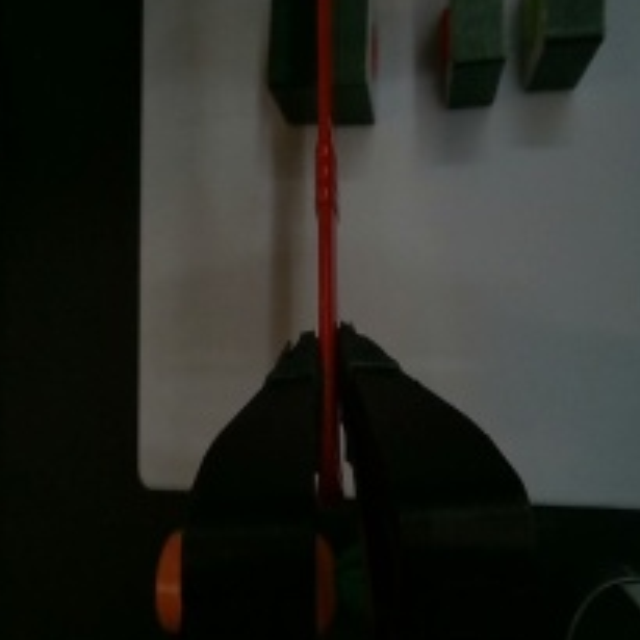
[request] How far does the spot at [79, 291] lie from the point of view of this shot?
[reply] 0.264 m
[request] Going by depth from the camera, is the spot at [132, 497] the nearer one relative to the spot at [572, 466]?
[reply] nope
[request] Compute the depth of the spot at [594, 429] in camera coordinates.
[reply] 0.217 m
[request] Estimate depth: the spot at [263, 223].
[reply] 0.249 m
